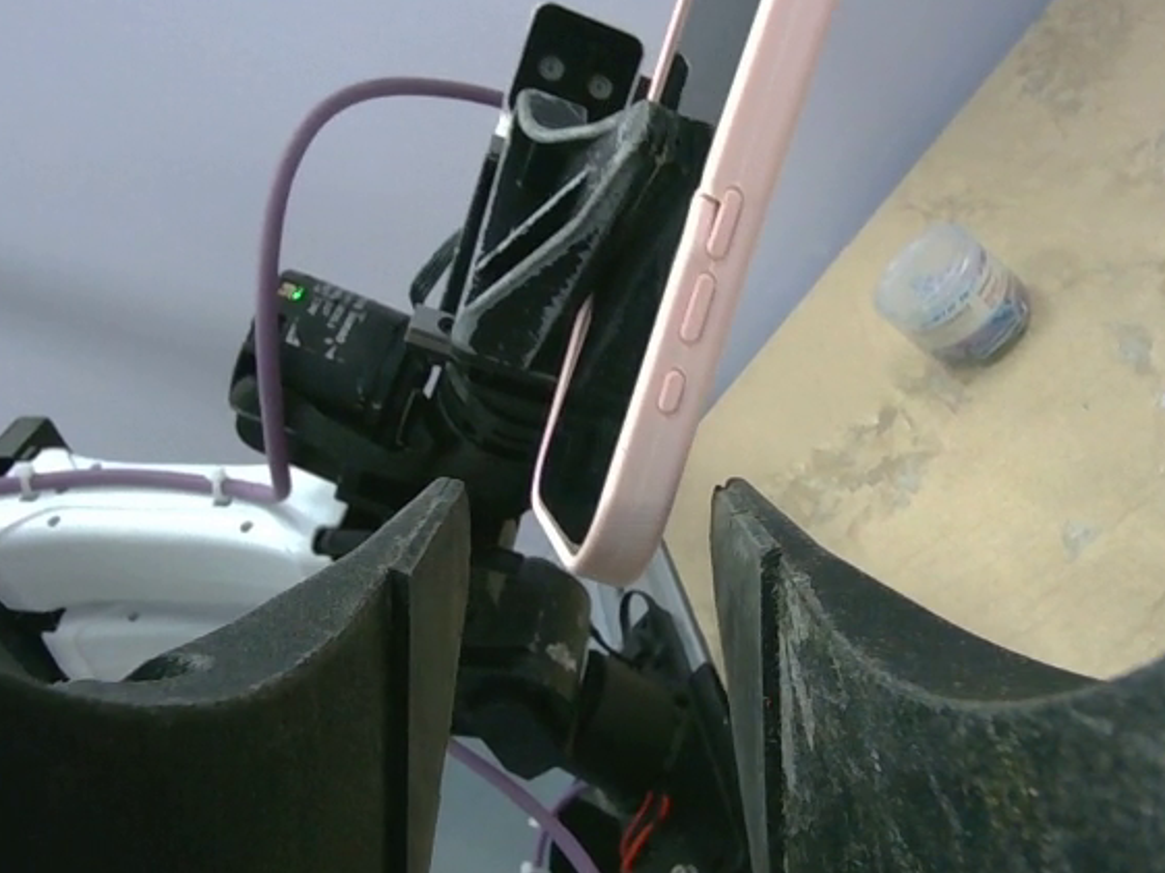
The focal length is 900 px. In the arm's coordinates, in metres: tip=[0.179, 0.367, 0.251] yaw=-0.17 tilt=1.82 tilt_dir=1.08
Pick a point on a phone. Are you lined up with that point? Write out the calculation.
Phone: at (604, 536)
Going straight down, the gripper lands at: (597, 503)
Gap right in the image ~ -0.002 m
Gap up in the image ~ -0.005 m
Image right, in the arm's axes = (cos(yaw), sin(yaw)) = (cos(-0.17), sin(-0.17)) = (0.986, -0.169)
Image up, in the arm's axes = (-sin(yaw), cos(yaw)) = (0.169, 0.986)
Move = gap right * image right + gap up * image up = -0.002 * (0.986, -0.169) + (-0.005) * (0.169, 0.986) = (-0.003, -0.005) m
Target = tip + move = (0.179, 0.367) + (-0.003, -0.005) = (0.176, 0.362) m
Distance to move = sqrt((-0.003)**2 + (-0.005)**2) = 0.006 m
Lined up (within 0.02 m)? 0.006 < 0.02, so yes
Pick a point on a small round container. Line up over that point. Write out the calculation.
Small round container: at (952, 297)
Going straight down, the gripper lands at: (597, 503)
Gap right in the image ~ 0.050 m
Gap up in the image ~ 0.284 m
Image right, in the arm's axes = (cos(yaw), sin(yaw)) = (cos(-0.17), sin(-0.17)) = (0.986, -0.169)
Image up, in the arm's axes = (-sin(yaw), cos(yaw)) = (0.169, 0.986)
Move = gap right * image right + gap up * image up = 0.050 * (0.986, -0.169) + 0.284 * (0.169, 0.986) = (0.097, 0.272) m
Target = tip + move = (0.179, 0.367) + (0.097, 0.272) = (0.276, 0.639) m
Distance to move = sqrt(0.097**2 + 0.272**2) = 0.289 m
Lined up before the move (within 0.02 m)? 0.289 >= 0.02, so no
